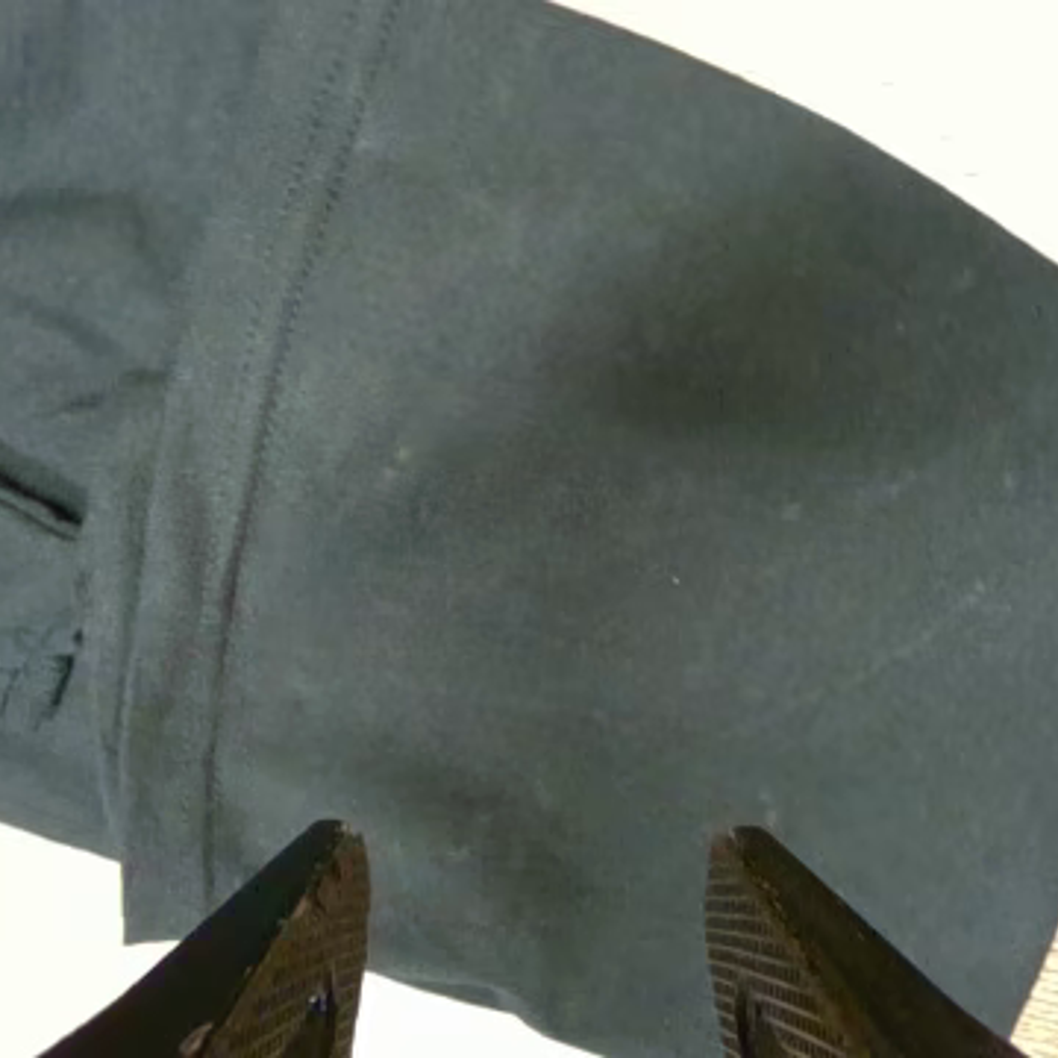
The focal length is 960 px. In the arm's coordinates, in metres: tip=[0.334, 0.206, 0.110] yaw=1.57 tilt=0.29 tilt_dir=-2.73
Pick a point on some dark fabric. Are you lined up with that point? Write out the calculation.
Dark fabric: pixel (327, 409)
Where the gripper would land: (595, 609)
Error right in the picture ≈ -0.056 m
Error up in the picture ≈ 0.042 m
Picture right, in the arm's axes = (cos(yaw), sin(yaw)) = (cos(1.57), sin(1.57)) = (0.001, 1.000)
Picture up, in the arm's axes = (-sin(yaw), cos(yaw)) = (-1.000, 0.001)
Move = error right × picture right + error up × picture up = -0.056 × (0.001, 1.000) + 0.042 × (-1.000, 0.001) = (-0.042, -0.056) m
Goal = tip + move = (0.334, 0.206) + (-0.042, -0.056) = (0.292, 0.150) m
Distance to move = √((-0.042)² + (-0.056)²) = 0.070 m
Lined up (within 0.02 m)? 0.070 ≥ 0.02, so no
